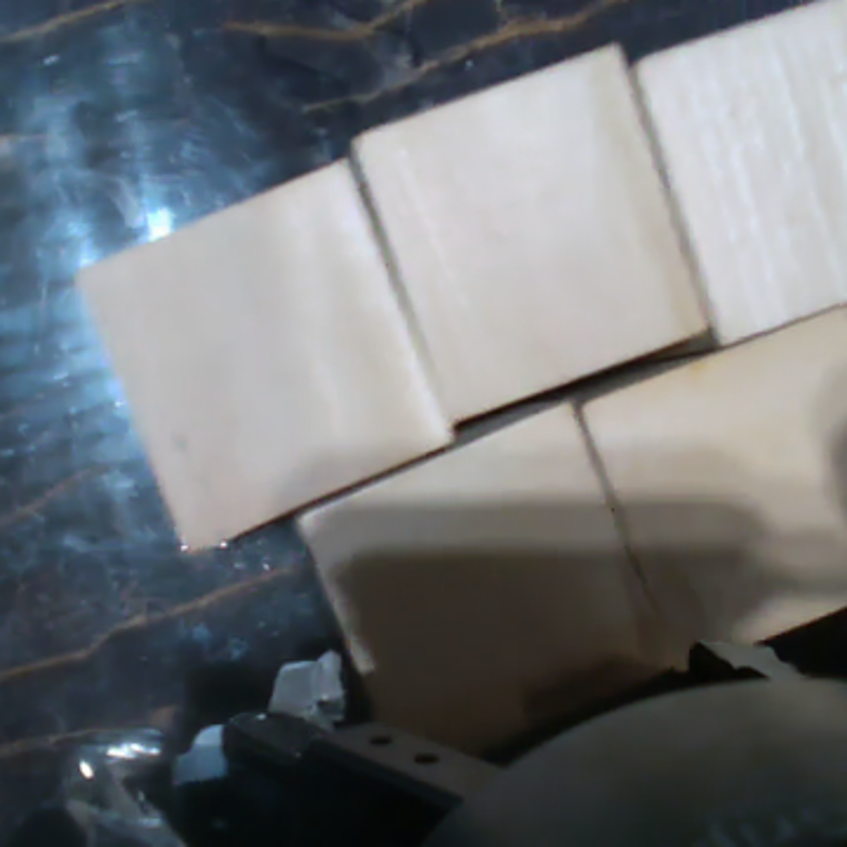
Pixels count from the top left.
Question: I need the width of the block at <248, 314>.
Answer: 5.6cm

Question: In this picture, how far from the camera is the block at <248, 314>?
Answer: 21.1cm

